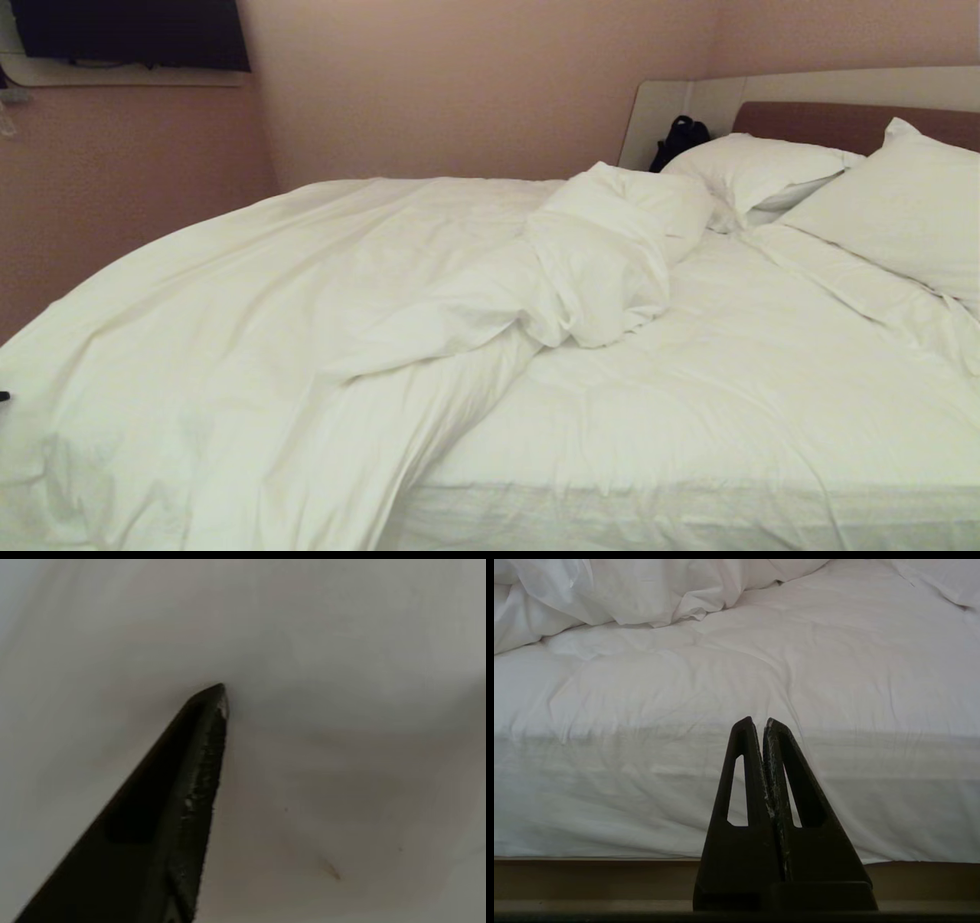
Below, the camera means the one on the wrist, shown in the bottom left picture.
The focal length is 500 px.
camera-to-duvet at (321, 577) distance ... 131 mm.
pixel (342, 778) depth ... 142 mm.
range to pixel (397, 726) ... 135 mm.
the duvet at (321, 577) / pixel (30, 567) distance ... 80 mm.
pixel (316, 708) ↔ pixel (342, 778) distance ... 22 mm.
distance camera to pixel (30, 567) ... 144 mm.
